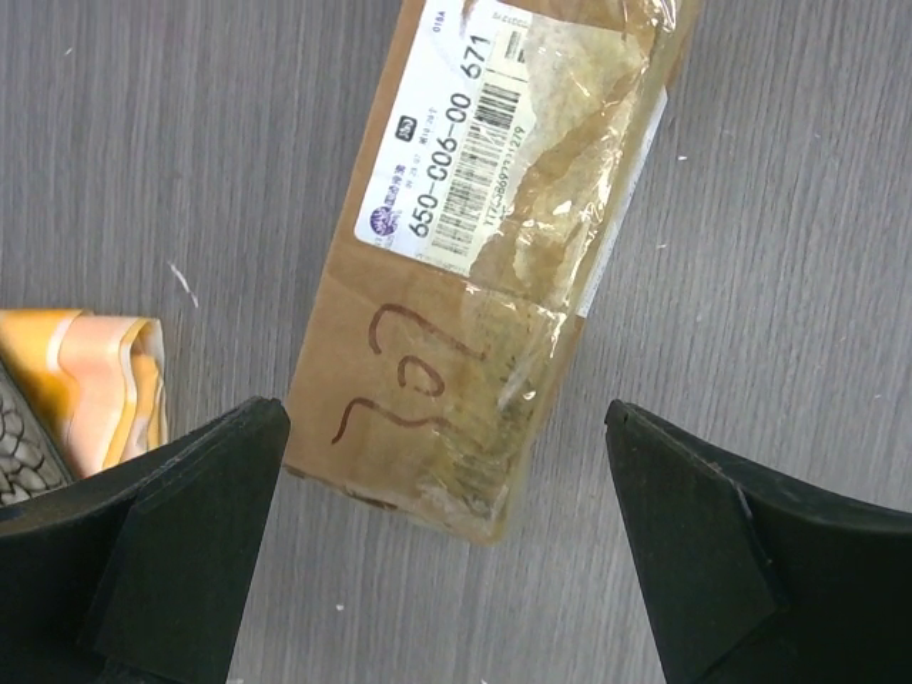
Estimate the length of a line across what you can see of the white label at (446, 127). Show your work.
Physical size ≈ 3.7 cm
Edges: (393, 111), (517, 150)
Apparent size = √((517 − 393)² + (150 − 111)²) = 130 px
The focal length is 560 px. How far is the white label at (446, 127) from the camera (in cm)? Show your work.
Depth = focal length × physical size ÷ apparent size = 560 × 3.7 ÷ 130 = 15.9 cm
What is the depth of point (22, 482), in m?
0.242
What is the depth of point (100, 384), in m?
0.231
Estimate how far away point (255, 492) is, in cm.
12.8
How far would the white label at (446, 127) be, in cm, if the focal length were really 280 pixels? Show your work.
Depth = focal length × physical size ÷ apparent size = 280 × 3.7 ÷ 130 = 8.0 cm
